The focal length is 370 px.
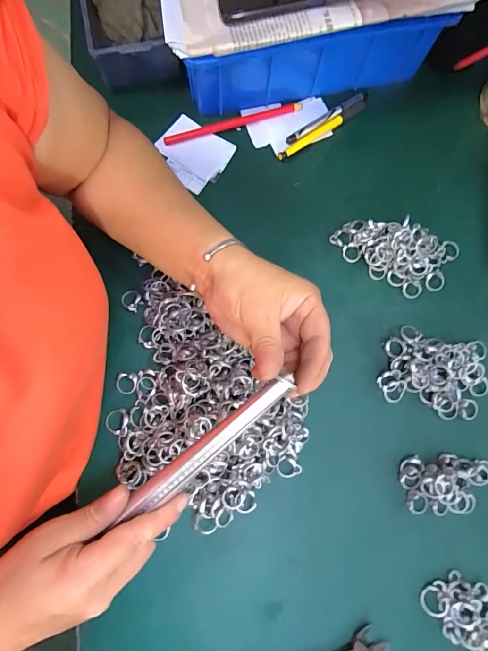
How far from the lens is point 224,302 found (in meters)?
0.261

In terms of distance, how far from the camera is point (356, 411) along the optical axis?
1.243 ft

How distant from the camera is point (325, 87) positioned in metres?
0.436

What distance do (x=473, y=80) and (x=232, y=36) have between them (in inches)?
12.39

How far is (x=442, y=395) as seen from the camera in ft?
1.219

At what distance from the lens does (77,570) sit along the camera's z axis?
0.747ft

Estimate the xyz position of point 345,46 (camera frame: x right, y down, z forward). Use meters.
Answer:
(0.106, -0.290, 0.381)

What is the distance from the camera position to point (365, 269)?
1.324ft

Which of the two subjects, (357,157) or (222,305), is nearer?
(222,305)

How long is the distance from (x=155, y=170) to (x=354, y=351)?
25.5 cm

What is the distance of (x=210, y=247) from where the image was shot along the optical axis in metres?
0.279

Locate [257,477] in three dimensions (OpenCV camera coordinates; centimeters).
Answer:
(1.3, 14.1, 33.9)

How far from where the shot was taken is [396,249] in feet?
1.259

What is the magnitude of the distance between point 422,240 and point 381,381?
15.6 centimetres

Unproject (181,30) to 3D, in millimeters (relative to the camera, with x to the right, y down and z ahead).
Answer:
(-60, -283, 351)

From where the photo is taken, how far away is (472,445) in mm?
373

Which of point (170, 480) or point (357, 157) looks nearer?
point (170, 480)

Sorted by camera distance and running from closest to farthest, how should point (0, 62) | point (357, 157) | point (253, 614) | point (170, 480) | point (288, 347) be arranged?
point (0, 62) < point (170, 480) < point (288, 347) < point (253, 614) < point (357, 157)

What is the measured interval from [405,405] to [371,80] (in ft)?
1.240

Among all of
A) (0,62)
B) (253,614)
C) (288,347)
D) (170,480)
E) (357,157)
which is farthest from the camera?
(357,157)

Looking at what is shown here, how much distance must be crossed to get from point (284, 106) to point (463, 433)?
41.4 cm

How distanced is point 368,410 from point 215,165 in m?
0.318
